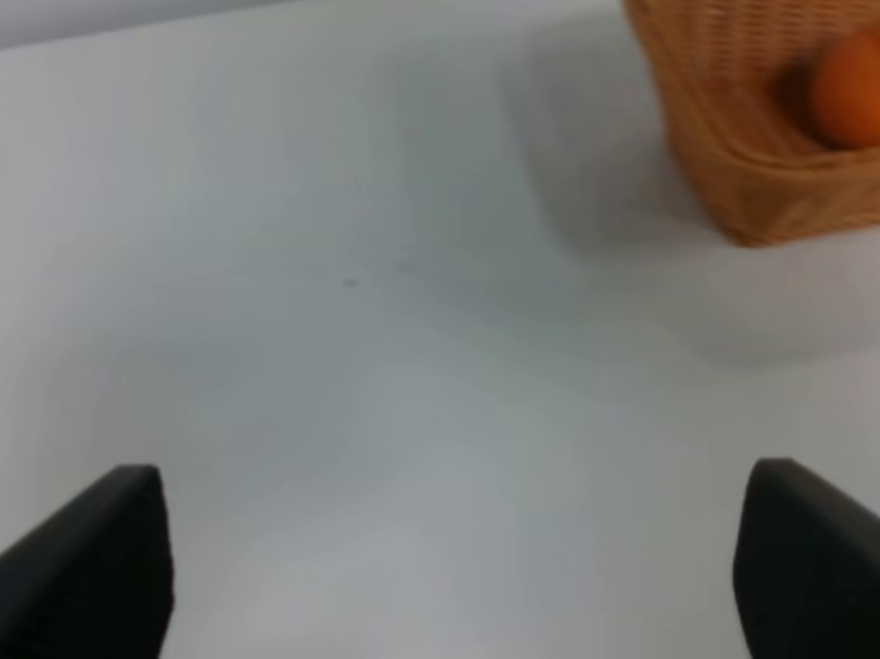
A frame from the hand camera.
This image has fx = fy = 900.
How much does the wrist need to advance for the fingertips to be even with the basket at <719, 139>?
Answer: About 32.5cm along the axis.
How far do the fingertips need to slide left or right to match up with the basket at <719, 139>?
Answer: Close to 13.5cm to the right.
